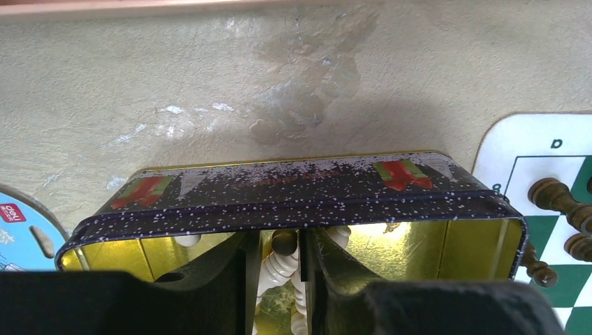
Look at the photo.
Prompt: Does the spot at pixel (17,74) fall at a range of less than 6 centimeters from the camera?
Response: No

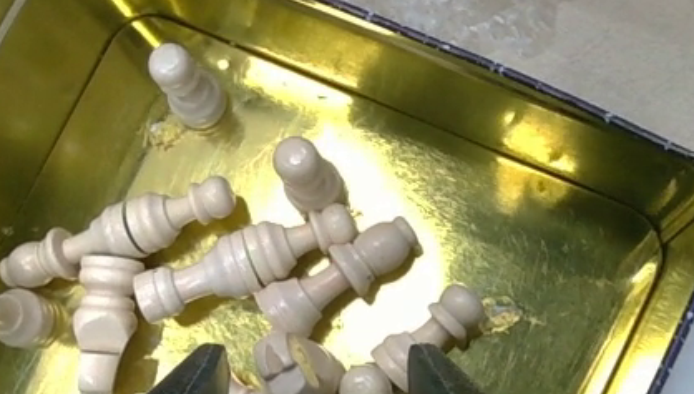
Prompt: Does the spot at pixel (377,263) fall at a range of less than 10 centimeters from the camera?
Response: No

